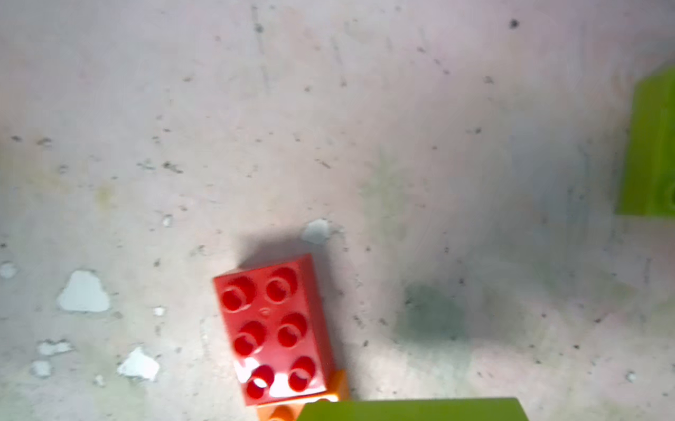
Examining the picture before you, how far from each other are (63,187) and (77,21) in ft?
0.197

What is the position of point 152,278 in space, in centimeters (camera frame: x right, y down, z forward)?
(-7.5, 2.8, 16.5)

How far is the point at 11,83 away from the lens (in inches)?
6.75

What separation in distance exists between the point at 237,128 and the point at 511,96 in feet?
0.357

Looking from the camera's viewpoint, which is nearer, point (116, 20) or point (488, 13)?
point (488, 13)

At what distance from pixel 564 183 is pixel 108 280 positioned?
0.193 meters

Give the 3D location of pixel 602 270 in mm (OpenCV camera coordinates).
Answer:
(110, 23, 130)

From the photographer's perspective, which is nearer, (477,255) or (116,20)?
(477,255)

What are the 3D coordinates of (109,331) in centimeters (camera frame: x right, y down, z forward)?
(-9.6, 4.9, 16.9)

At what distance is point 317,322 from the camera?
13.9 centimetres

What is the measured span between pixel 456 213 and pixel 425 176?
19 mm

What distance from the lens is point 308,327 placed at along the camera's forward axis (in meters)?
0.132

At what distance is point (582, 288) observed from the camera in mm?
131

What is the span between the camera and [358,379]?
149 mm

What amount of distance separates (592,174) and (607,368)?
78mm

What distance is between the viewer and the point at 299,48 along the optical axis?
0.492 feet

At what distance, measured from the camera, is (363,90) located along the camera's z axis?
0.146m

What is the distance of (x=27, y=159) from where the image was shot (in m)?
0.172

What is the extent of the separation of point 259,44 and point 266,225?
6.5cm

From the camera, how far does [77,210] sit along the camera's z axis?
16.9cm
